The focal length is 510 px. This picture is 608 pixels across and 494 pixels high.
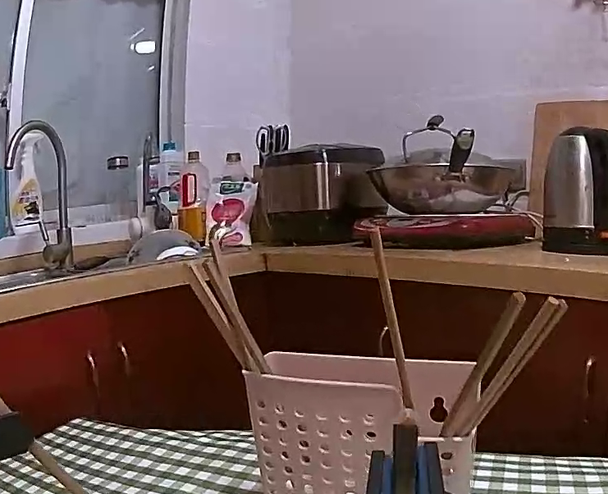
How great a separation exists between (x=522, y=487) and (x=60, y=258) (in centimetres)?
115.8

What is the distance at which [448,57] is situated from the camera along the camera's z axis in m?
1.353

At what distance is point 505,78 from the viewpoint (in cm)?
122.6

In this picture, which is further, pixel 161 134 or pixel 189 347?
pixel 161 134

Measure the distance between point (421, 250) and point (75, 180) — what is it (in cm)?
115.8

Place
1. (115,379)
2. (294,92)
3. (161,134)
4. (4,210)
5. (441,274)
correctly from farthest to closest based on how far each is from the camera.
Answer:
(294,92)
(161,134)
(4,210)
(115,379)
(441,274)

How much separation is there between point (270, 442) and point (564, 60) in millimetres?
1169

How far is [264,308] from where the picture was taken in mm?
1080

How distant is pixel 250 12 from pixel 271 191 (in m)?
0.914

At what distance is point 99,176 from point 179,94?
367 millimetres

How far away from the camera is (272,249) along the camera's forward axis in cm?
113.5

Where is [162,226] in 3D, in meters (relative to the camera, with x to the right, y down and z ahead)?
(-0.399, -0.068, 1.378)

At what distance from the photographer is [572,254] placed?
2.501 feet

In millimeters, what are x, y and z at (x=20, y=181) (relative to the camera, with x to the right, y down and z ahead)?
(-813, -218, 1270)

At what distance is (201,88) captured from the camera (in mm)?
1614

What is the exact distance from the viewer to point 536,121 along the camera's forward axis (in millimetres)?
1145

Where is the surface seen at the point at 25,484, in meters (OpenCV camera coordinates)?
(-0.344, 0.252, 0.479)

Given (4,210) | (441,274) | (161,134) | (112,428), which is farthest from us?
(161,134)

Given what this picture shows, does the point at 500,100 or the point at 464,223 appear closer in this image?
the point at 464,223

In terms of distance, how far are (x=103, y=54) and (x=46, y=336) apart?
3.895ft

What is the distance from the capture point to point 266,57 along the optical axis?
1781 millimetres

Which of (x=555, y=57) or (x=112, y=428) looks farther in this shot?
(x=555, y=57)

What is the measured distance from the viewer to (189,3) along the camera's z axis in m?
1.563
